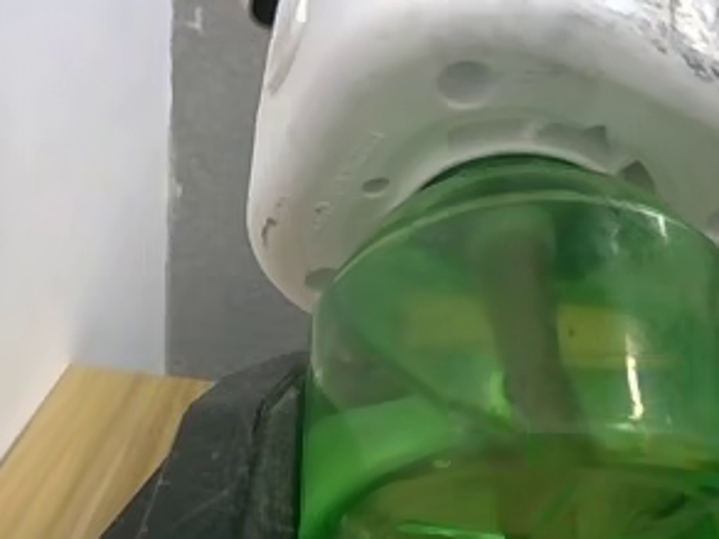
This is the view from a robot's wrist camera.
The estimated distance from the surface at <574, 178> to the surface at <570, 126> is 8mm.
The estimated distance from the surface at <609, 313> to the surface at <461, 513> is 20mm.
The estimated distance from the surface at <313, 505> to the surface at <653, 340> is 30mm.
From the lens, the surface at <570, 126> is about 92mm away.
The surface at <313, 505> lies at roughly 76mm from the camera.
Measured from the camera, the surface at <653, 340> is 75mm away.
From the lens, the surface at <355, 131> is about 95mm away.
